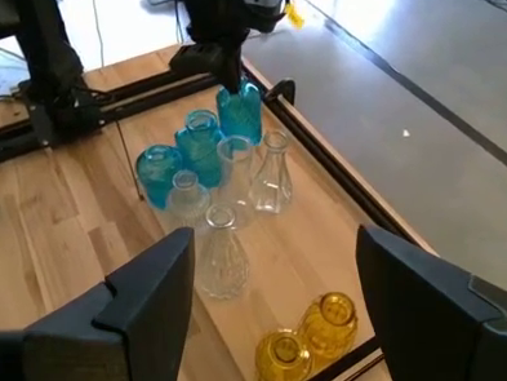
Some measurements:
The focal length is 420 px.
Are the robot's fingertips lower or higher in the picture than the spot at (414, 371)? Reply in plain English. The robot's fingertips are higher in the picture.
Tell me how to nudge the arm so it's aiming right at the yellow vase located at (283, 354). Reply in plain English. Needs 1.3 in right and 10.1 in down to point at the yellow vase located at (283, 354).
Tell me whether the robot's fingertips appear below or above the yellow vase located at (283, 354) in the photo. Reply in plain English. In the photo, the robot's fingertips are above the yellow vase located at (283, 354).
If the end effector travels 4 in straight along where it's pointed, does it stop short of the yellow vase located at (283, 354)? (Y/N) Y
